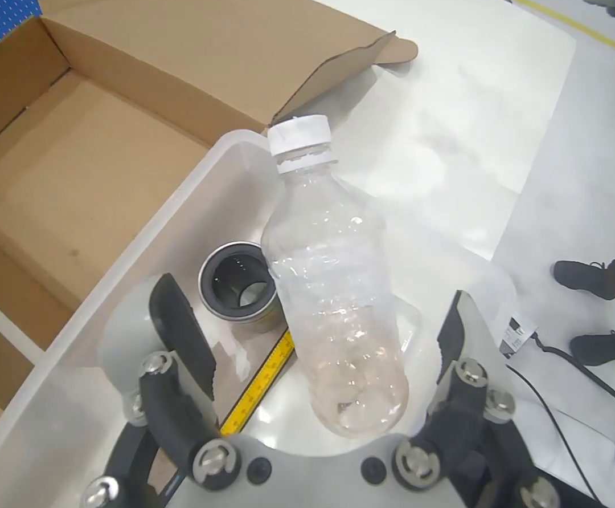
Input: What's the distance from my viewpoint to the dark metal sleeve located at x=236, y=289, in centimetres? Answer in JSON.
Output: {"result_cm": 20.9}
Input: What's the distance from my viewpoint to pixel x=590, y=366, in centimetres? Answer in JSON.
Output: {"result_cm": 83.1}
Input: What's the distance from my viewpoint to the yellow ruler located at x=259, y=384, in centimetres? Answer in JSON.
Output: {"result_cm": 19.8}
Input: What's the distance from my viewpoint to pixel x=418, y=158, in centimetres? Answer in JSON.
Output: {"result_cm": 29.0}
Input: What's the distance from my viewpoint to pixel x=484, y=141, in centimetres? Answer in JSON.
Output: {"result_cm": 29.9}
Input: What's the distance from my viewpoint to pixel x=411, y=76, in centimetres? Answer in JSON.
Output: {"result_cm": 33.2}
